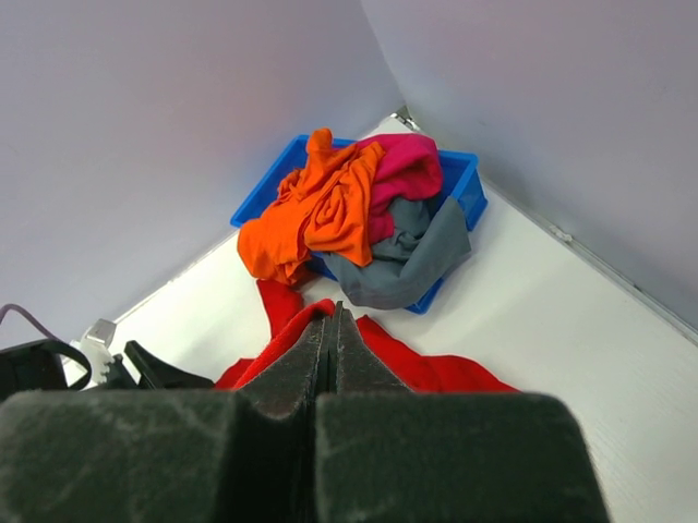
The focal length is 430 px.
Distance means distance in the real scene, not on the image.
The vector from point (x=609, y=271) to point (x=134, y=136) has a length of 26 in.
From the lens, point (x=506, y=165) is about 23 in away.
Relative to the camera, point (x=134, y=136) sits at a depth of 25 in.
